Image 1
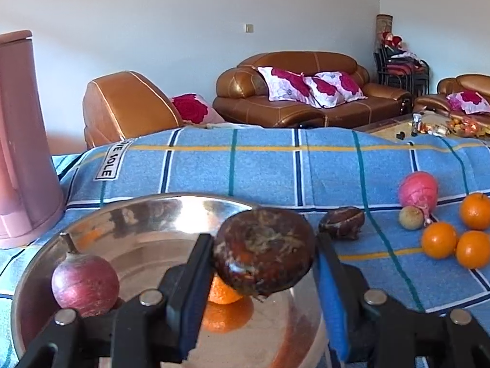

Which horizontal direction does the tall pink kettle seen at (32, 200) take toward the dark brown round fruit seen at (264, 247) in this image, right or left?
right

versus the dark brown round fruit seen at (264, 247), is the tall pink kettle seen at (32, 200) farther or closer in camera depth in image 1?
farther

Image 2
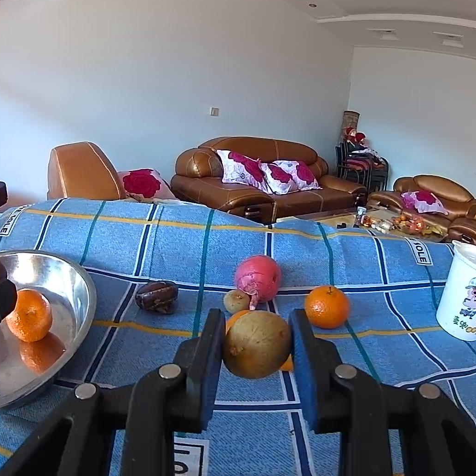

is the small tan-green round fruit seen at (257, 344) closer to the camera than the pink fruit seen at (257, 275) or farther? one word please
closer

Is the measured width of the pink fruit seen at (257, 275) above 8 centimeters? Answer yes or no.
no

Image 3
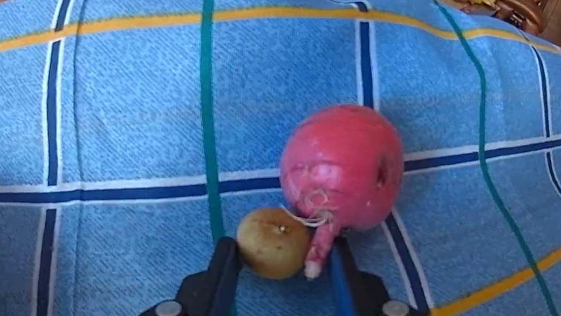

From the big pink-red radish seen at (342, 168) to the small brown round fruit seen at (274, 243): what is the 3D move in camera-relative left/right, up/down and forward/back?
left 2.4 centimeters, down 2.5 centimeters, back 0.6 centimeters

